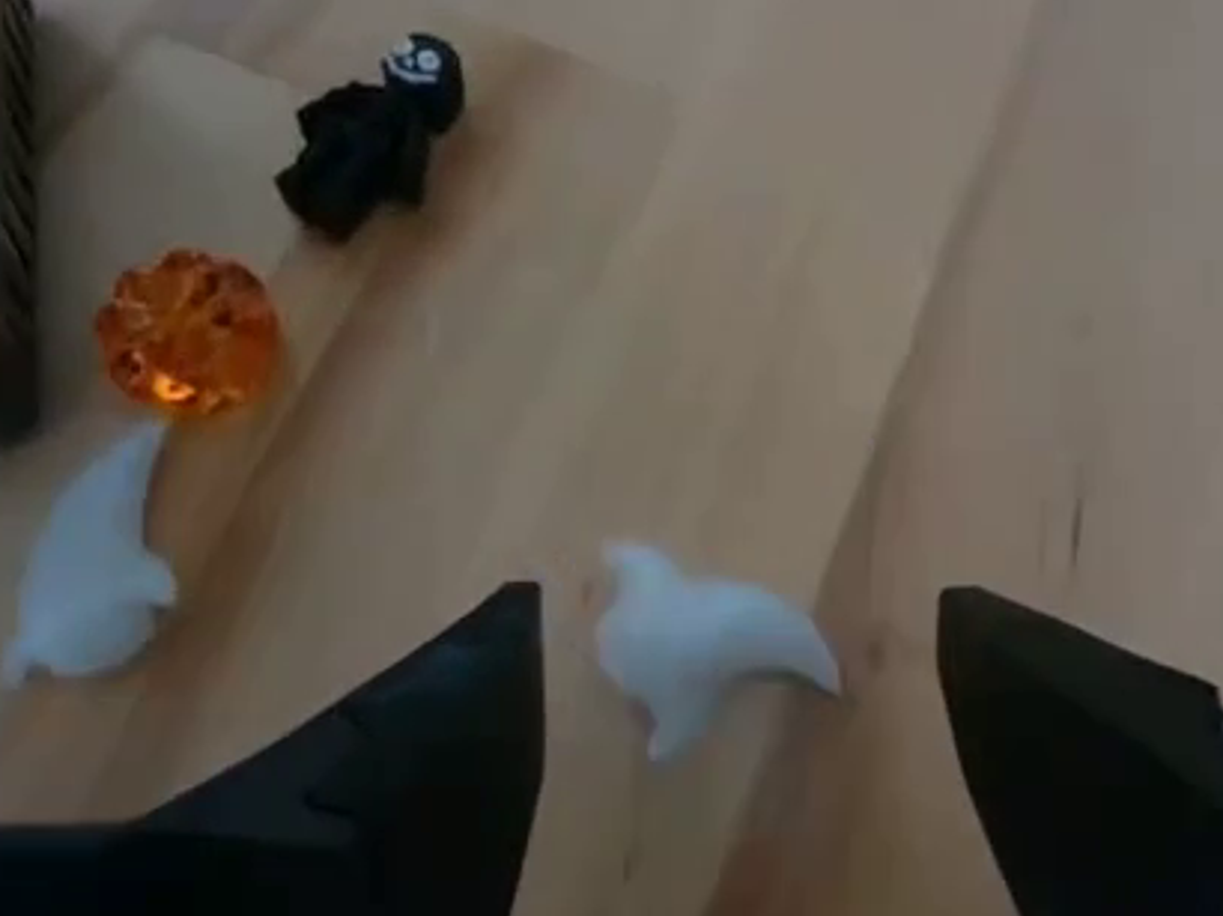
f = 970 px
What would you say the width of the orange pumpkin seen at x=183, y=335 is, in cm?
2
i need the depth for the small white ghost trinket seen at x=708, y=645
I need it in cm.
13
